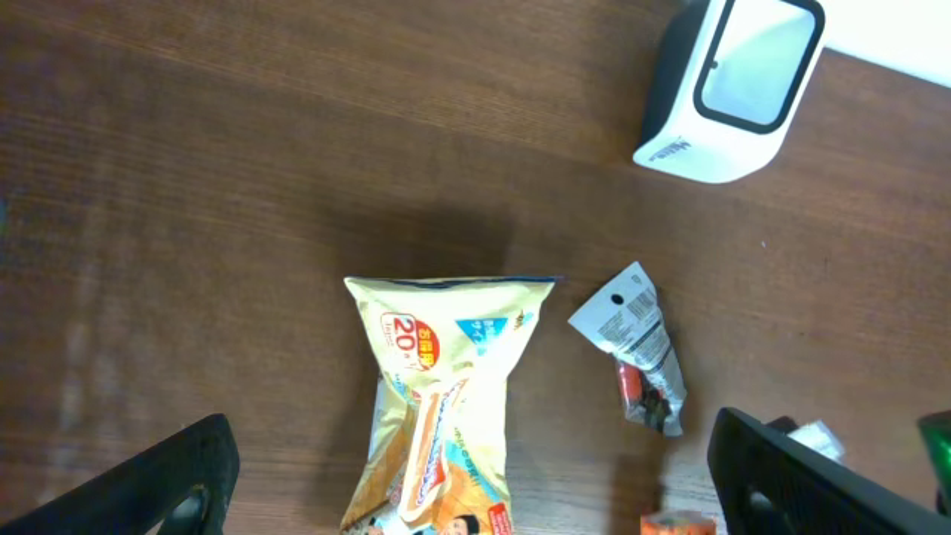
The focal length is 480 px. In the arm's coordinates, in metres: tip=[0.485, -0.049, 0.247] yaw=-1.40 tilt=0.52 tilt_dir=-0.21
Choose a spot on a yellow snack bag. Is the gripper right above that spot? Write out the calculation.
Yellow snack bag: pixel (450, 326)
Where the gripper would land: (408, 335)
Gap right in the image ~ 0.025 m
Gap up in the image ~ 0.004 m
Image right, in the arm's axes = (cos(yaw), sin(yaw)) = (cos(-1.40), sin(-1.40)) = (0.170, -0.985)
Image up, in the arm's axes = (-sin(yaw), cos(yaw)) = (0.985, 0.170)
Move = gap right * image right + gap up * image up = 0.025 * (0.170, -0.985) + 0.004 * (0.985, 0.170) = (0.008, -0.024) m
New position = tip + move = (0.485, -0.049) + (0.008, -0.024) = (0.493, -0.073) m
Distance to move = sqrt(0.008**2 + (-0.024)**2) = 0.025 m
Lined up (within 0.02 m)? 0.025 >= 0.02, so no
